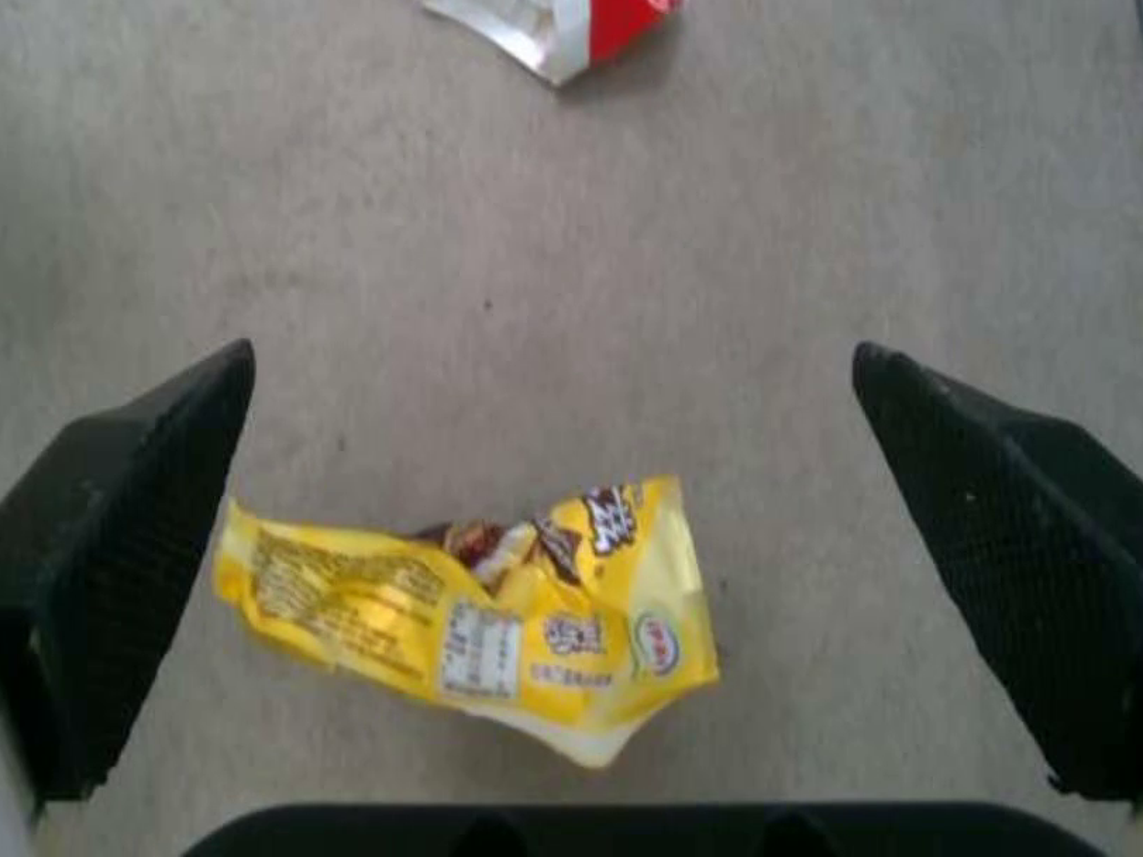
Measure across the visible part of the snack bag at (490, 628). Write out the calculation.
Real size ≈ 16.5 cm
Edge pixels: (269, 641), (708, 617)
Size in the image = sqrt((708 - 269)^2 + (641 - 617)^2) = 440 px
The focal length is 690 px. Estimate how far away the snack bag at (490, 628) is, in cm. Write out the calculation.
Distance = focal length * real size / size in the image = 690 * 16.5 / 440 = 25.9 cm
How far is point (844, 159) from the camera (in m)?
0.377
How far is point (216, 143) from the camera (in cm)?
32.0
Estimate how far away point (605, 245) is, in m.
0.339
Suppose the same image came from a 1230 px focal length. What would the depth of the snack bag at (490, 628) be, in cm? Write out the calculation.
Distance = focal length * real size / size in the image = 1230 * 16.5 / 440 = 46.1 cm
